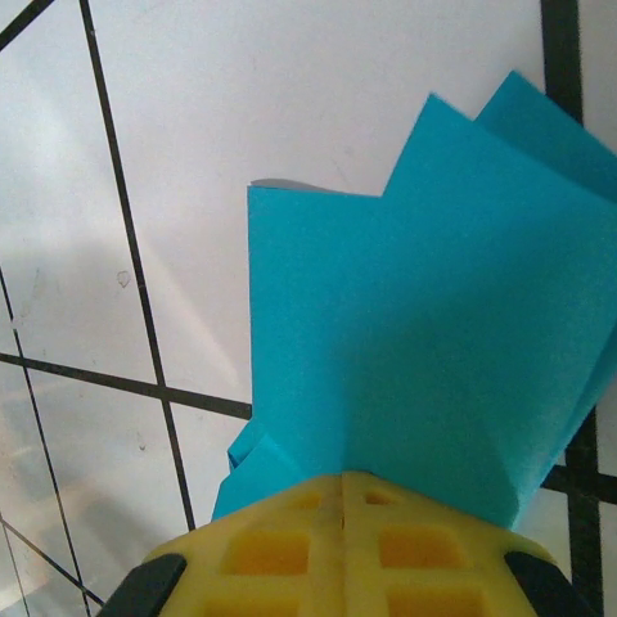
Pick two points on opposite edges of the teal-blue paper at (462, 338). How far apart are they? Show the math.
Physical size ≈ 5.6 cm
Edges: (445, 502), (488, 104)
Apparent size = √((488 - 445)² + (502 - 104)²) = 400 px
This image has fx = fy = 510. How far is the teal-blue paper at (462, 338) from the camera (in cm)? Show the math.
Distance = focal length · physical size / apparent size = 510 · 5.6 / 400 = 7.1 cm
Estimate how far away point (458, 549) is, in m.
0.066
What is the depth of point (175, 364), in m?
0.124
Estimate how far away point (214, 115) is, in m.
0.095
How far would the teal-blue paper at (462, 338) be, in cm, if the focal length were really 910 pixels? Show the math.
Distance = focal length · physical size / apparent size = 910 · 5.6 / 400 = 12.7 cm
